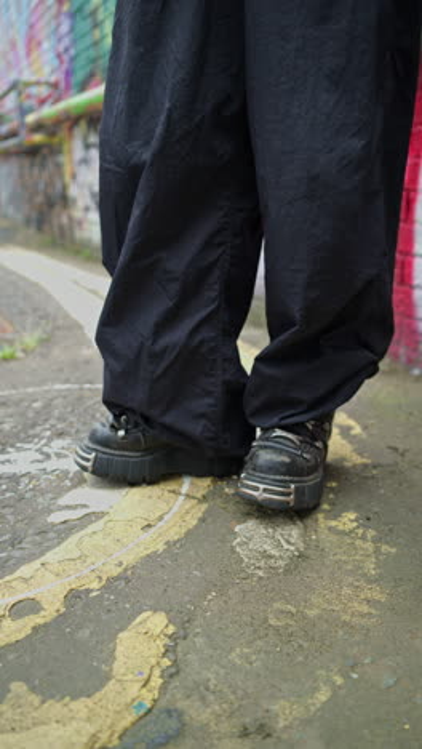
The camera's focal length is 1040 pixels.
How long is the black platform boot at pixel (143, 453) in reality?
about 0.27 metres
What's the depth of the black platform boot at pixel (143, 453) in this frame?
about 1.73 metres
